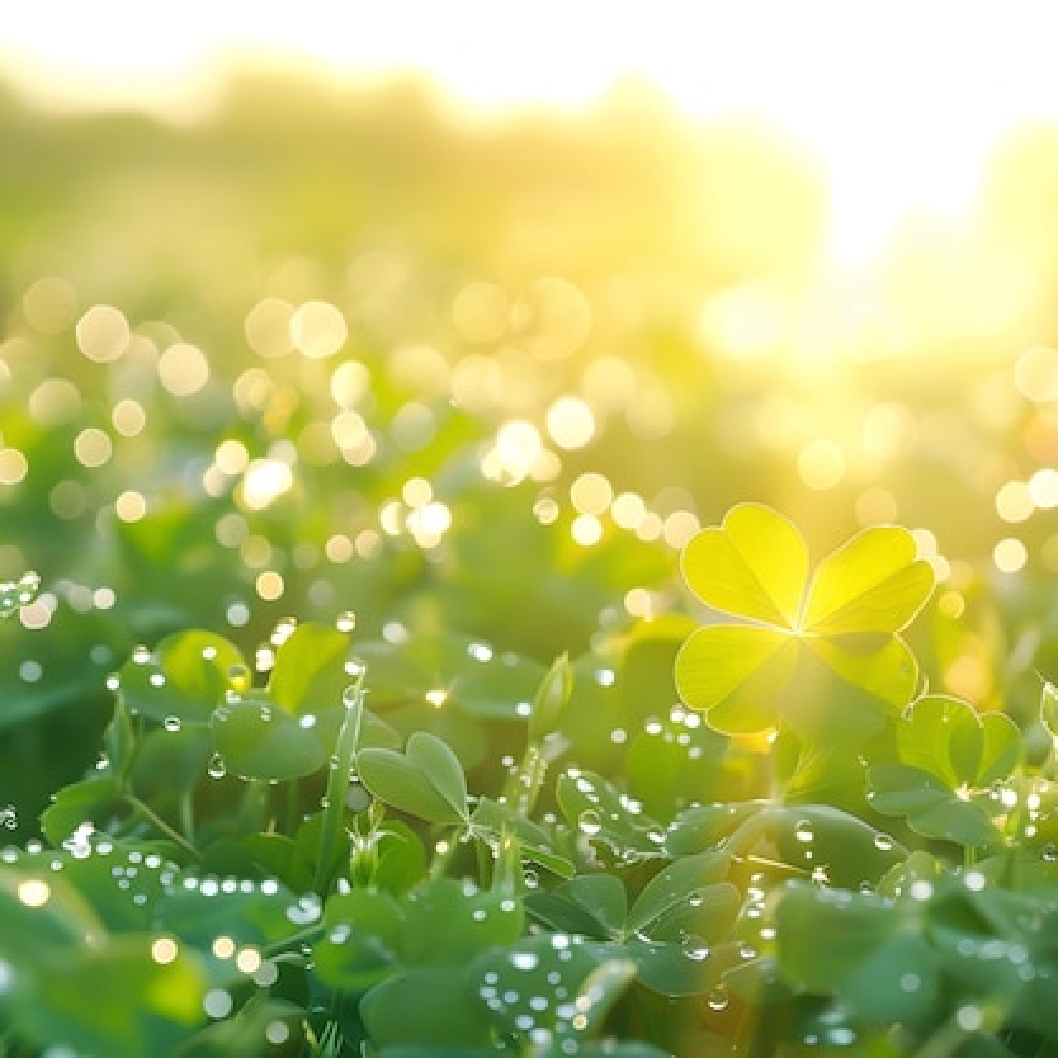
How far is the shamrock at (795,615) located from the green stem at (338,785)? Just about 0.061 meters.
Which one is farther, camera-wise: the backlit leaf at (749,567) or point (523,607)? That's point (523,607).
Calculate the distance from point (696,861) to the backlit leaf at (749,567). Roughly 0.039 meters.
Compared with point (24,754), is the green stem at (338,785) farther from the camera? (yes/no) no
